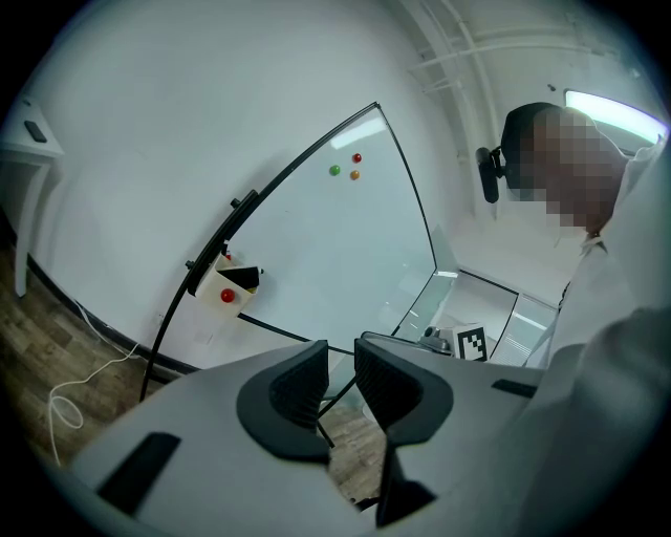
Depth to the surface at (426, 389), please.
51 mm
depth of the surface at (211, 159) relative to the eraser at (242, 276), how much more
169 mm
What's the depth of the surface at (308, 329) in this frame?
624 mm
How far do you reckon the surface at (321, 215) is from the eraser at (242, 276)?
296 mm
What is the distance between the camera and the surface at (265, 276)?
462 mm
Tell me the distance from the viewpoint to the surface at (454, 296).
1869 mm
